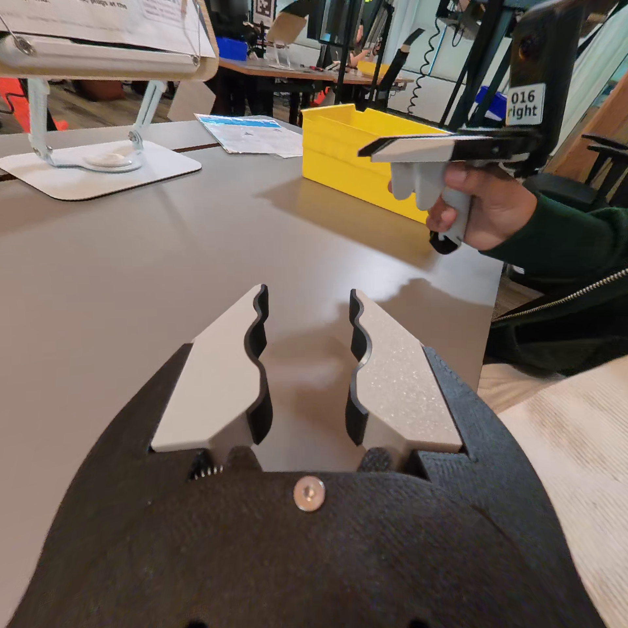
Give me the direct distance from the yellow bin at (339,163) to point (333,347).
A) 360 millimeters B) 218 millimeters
A
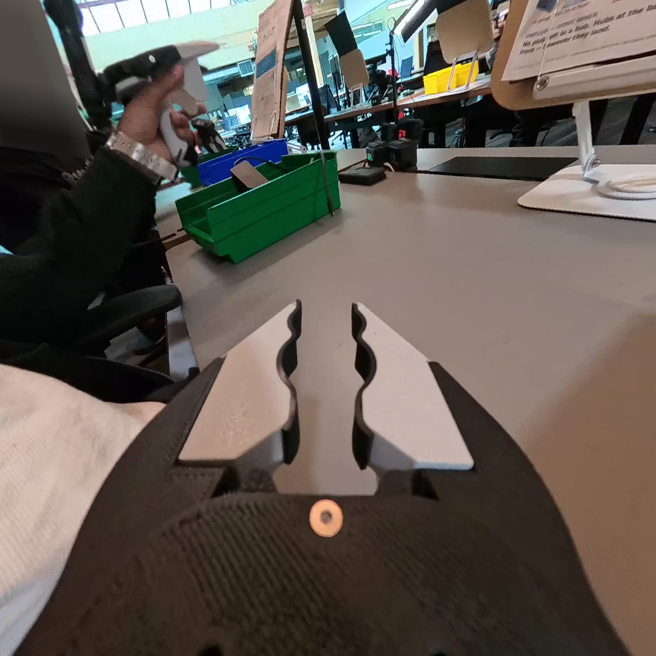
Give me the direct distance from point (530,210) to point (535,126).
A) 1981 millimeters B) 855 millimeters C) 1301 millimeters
A
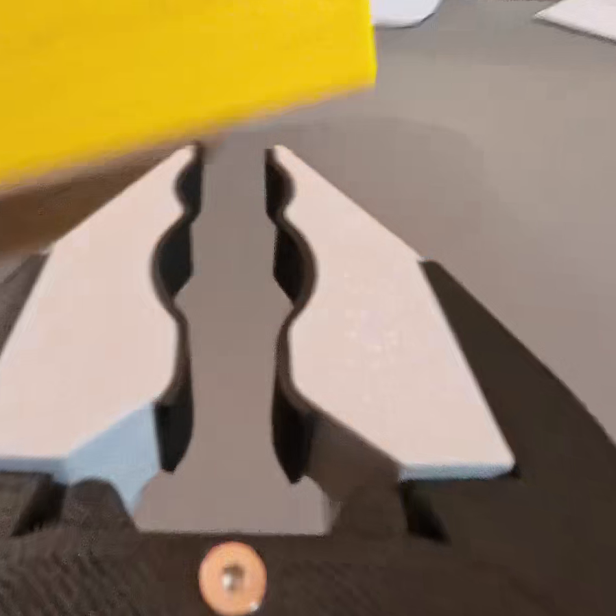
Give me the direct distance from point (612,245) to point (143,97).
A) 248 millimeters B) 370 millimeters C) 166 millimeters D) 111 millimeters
A
